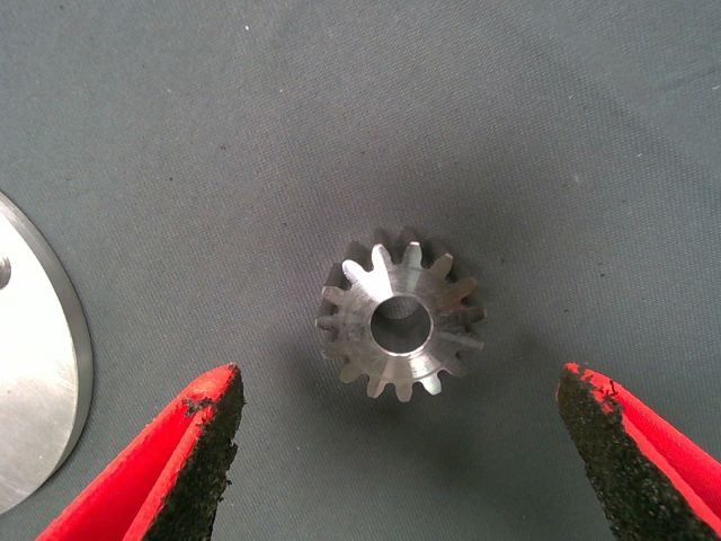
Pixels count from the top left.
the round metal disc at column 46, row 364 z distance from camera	13 cm
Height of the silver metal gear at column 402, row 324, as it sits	2 cm
